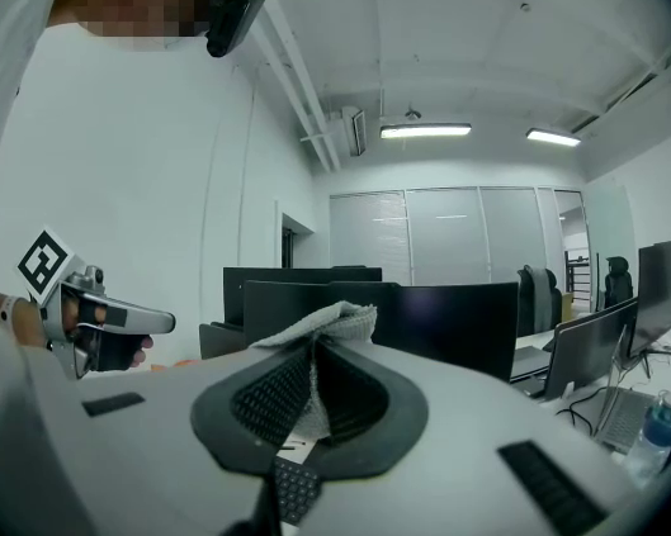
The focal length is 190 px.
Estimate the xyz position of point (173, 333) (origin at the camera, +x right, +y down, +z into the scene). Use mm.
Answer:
(-747, 336, 711)

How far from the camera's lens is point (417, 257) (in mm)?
2711

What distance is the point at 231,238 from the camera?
112.4 cm

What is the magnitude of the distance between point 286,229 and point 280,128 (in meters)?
1.377

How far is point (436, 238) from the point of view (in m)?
2.659

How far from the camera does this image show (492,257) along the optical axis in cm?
250.3

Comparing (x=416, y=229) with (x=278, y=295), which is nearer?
(x=278, y=295)

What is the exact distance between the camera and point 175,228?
718mm

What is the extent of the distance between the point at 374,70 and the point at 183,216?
2701 millimetres

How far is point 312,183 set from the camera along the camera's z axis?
294.7 cm

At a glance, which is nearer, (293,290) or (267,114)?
(293,290)

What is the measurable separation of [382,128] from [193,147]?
2.091 metres

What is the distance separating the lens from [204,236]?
90.8 centimetres

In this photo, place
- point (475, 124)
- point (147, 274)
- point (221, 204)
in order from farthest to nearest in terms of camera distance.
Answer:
point (475, 124), point (221, 204), point (147, 274)

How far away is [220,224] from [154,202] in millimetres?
439

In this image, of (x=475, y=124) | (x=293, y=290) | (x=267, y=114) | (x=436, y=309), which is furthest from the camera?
(x=475, y=124)

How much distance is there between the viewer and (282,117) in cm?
177.3

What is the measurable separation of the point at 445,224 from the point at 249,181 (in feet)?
8.743

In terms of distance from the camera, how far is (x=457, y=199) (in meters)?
2.594

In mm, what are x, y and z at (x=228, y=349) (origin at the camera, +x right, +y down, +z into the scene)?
(-348, 282, 572)

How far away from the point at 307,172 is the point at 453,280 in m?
2.697

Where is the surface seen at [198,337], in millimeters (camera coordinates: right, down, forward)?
(-713, 393, 861)

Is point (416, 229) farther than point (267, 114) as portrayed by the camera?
Yes
